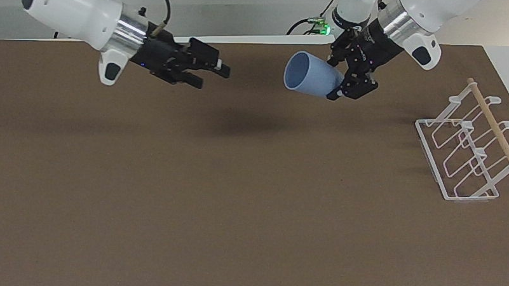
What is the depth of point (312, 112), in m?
1.087
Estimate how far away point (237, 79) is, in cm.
115.3
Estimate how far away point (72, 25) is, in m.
0.574
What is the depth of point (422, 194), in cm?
94.7
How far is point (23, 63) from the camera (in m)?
1.174
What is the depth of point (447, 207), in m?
0.928
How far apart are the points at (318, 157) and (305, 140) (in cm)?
5.7
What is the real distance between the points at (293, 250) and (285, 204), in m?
0.107
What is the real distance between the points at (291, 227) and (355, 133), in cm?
32.5
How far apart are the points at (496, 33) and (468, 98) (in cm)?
152.8
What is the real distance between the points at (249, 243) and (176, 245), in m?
0.163
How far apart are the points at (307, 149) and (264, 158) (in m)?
0.120
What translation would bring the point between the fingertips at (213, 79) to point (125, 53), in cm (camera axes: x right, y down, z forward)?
-13.8, -2.8, -12.7
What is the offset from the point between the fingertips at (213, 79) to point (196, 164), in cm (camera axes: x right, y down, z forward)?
-5.0, 19.3, 23.6
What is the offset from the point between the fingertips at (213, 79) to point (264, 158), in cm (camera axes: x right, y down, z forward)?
12.3, 17.8, 24.9
